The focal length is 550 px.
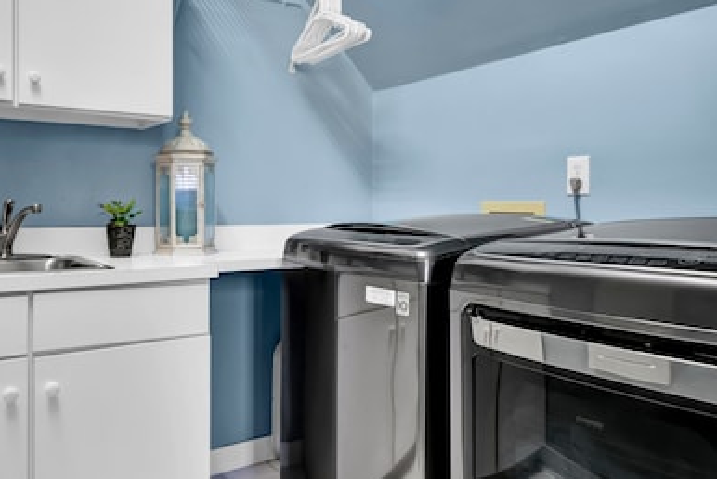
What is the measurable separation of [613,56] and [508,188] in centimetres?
56

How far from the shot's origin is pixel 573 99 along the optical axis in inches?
75.4

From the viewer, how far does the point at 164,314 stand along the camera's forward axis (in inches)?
60.0

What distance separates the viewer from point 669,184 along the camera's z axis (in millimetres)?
1684

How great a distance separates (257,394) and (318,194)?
0.91 meters

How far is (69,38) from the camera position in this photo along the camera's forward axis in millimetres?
1590

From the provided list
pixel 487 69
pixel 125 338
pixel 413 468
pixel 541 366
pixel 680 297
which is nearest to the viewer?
pixel 680 297

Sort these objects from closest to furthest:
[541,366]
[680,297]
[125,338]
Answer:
1. [680,297]
2. [541,366]
3. [125,338]

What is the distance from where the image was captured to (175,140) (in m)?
1.99

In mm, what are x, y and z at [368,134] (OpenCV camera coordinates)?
(45, -516, 2693)

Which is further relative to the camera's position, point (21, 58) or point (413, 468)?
point (21, 58)

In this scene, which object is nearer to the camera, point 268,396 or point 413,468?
point 413,468

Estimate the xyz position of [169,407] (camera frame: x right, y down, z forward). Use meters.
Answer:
(-0.53, 0.47, 1.54)

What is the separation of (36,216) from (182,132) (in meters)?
0.58

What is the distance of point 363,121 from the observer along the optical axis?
105 inches

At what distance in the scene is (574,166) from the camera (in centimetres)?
191

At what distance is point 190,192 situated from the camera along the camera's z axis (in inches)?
79.5

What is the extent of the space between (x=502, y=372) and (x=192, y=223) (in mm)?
1349

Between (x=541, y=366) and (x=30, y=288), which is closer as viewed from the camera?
(x=541, y=366)

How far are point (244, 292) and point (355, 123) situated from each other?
0.97m

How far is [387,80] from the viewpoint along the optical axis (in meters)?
2.57

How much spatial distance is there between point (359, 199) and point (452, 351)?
5.16ft

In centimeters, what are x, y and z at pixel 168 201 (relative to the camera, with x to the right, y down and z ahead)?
(-72, -14, 203)
